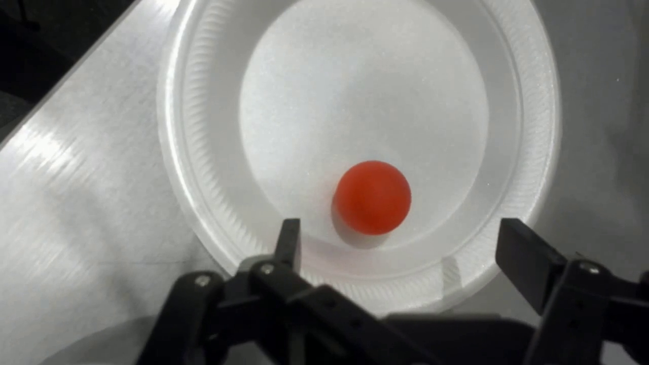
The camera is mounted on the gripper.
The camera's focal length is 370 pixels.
What's the grasp width for the red ball at (372, 198)? Tell me briefly.
Somewhere near 3.9 cm.
Find the distance between the red ball at (372, 198) and the camera. Tell me briefly.
18.5 cm or so.
